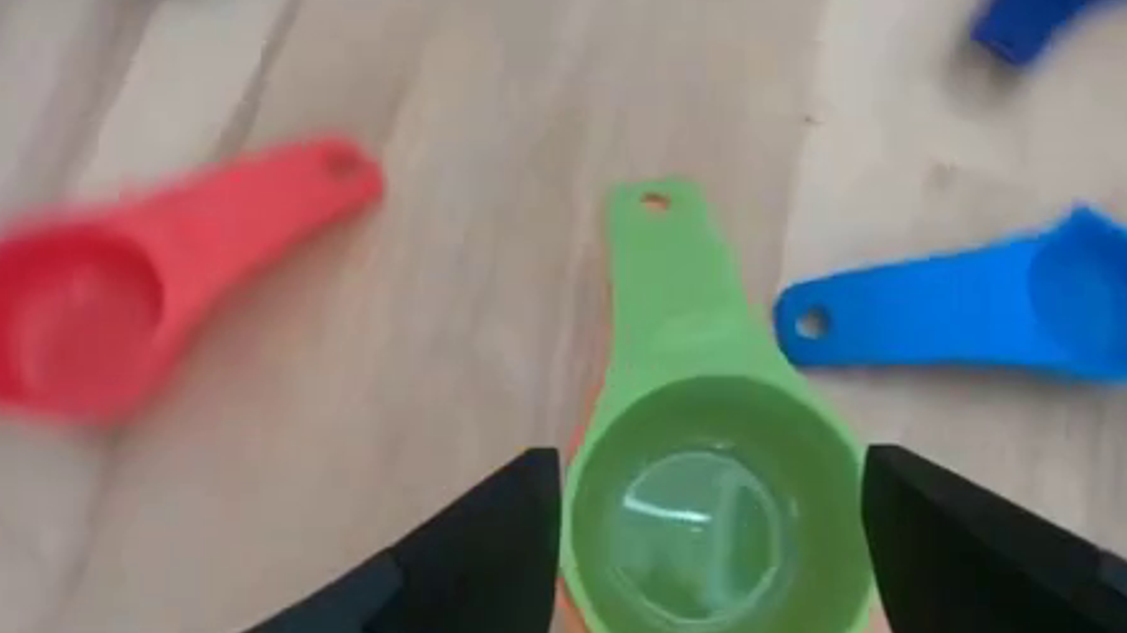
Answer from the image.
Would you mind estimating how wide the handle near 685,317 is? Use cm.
3.3 cm wide.
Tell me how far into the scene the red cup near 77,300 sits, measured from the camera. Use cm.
24.4 cm from the camera.
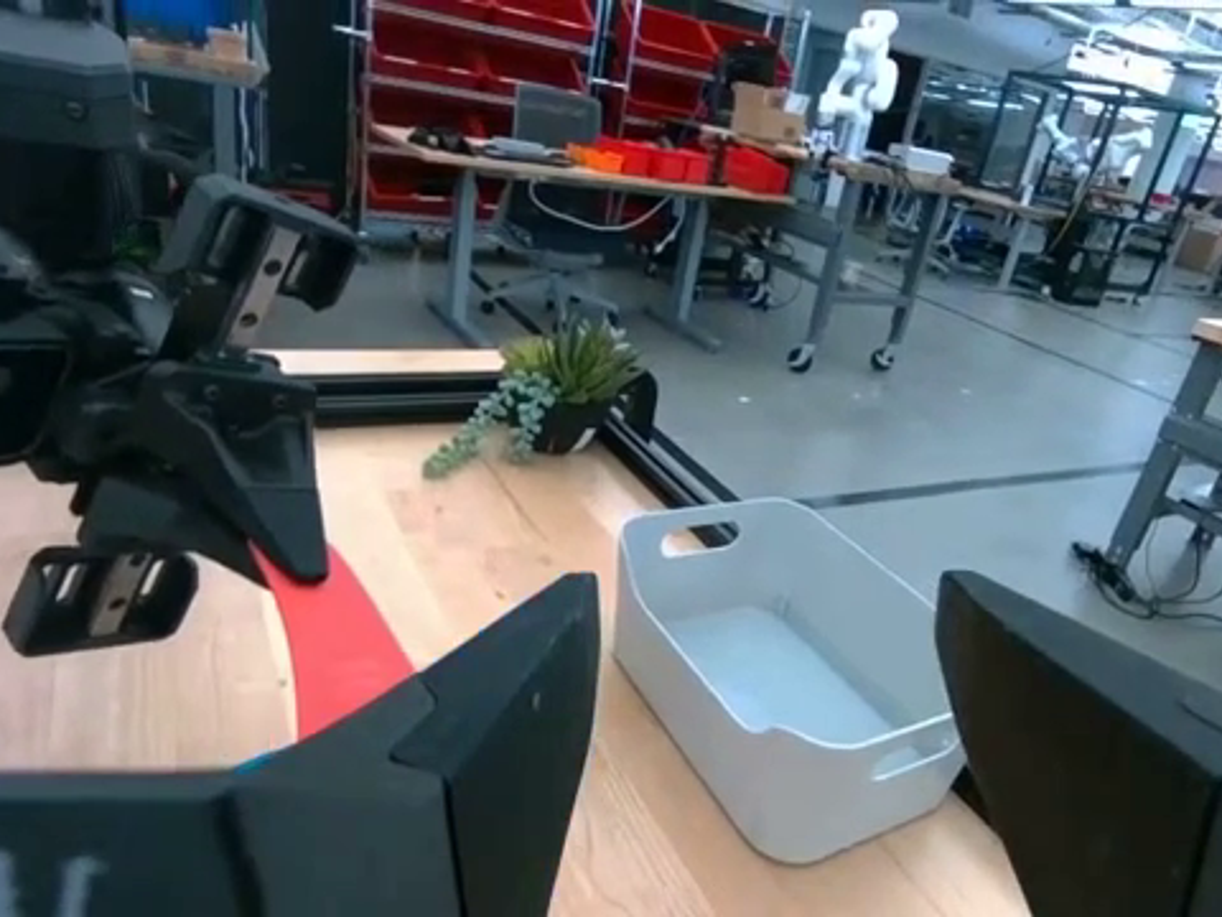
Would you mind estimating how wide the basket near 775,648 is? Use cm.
15.1 cm wide.
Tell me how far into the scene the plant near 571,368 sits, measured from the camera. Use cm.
66.4 cm from the camera.
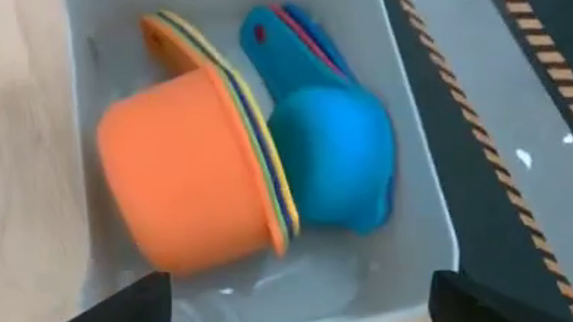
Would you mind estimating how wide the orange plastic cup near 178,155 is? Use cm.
5.8 cm wide.
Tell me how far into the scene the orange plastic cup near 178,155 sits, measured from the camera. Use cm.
18.2 cm from the camera.
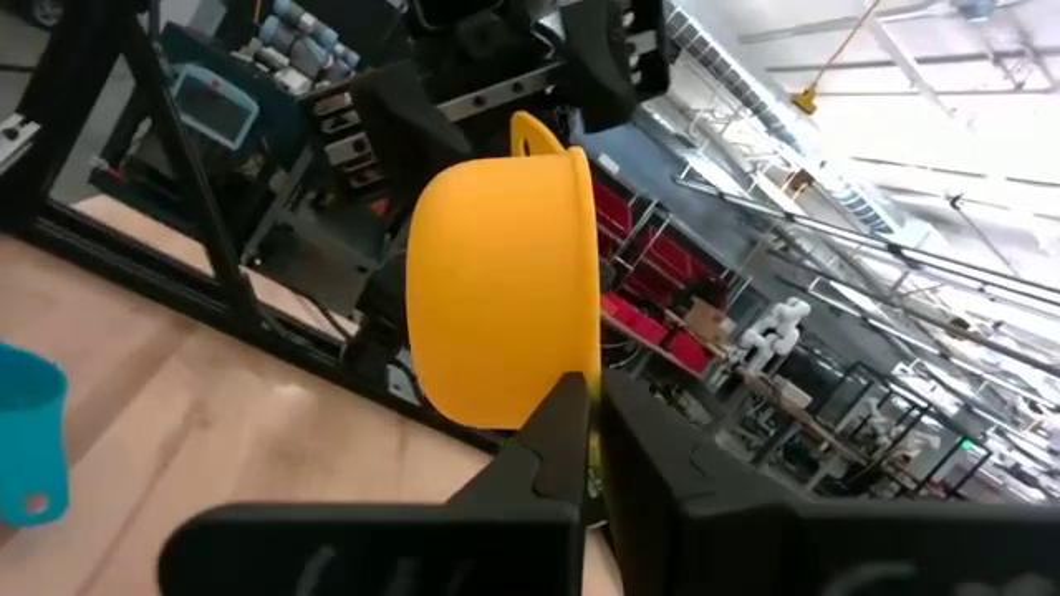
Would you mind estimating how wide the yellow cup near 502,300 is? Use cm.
4.0 cm wide.
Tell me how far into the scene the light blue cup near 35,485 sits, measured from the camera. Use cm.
28.7 cm from the camera.
